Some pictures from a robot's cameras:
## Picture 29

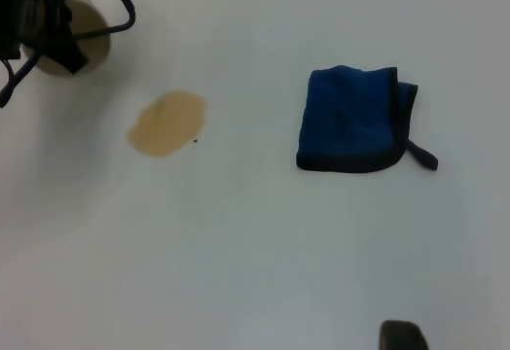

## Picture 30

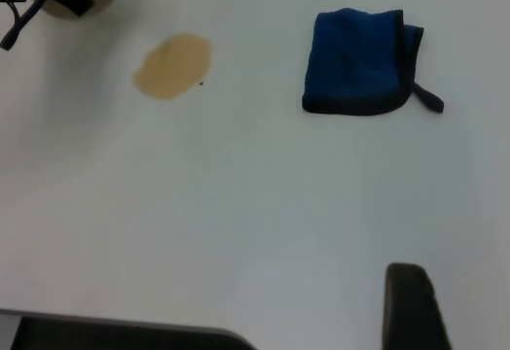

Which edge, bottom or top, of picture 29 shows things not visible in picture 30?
Top.

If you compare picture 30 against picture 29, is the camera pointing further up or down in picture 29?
Up.

